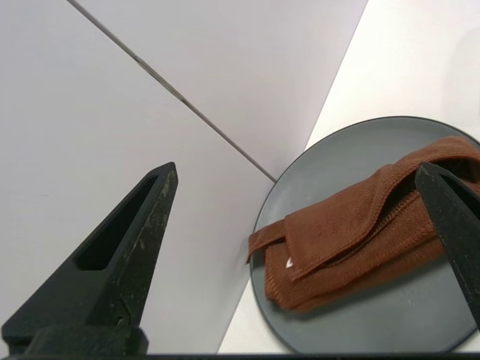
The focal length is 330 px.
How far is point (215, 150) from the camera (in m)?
0.32
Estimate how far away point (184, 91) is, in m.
0.29
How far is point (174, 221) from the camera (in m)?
0.29
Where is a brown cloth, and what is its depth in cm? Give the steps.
Pixel: (354, 240)
Edges: (355, 184), (400, 275)
Size in the image = √((400 - 355)² + (275 - 184)²) = 102 px
Real size ≈ 8.2 cm
Distance from the camera = focal length × real size / size in the image = 330 × 8.2 / 102 = 26.5 cm
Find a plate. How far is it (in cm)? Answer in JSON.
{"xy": [408, 316], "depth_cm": 23.9}
